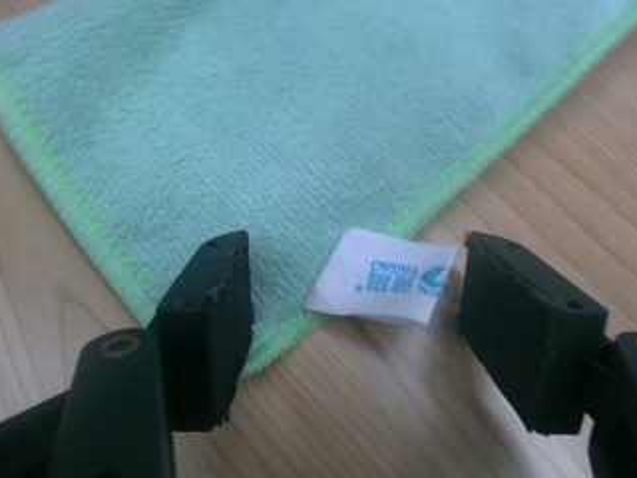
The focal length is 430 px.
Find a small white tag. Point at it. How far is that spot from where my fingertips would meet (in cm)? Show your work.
Where the fingertips would meet: at (354, 263), depth ≈ 11.2 cm
Small white tag: at (383, 275), depth ≈ 9.2 cm
Ahead = object depth − fingertip depth = 9.2 − 11.2 = -2.0 cm
Right of the fingertips ≈ 0.5 cm
Down from the fingertips ≈ 0.1 cm
Distance = √(ahead² + right² + down²) = √((-2.0)² + 0.5² + 0.1²) = 2.1 cm
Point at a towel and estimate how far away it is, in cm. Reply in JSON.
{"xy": [293, 120], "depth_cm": 11.4}
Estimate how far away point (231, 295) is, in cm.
7.8
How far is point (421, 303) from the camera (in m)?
0.093
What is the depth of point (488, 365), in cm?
8.2
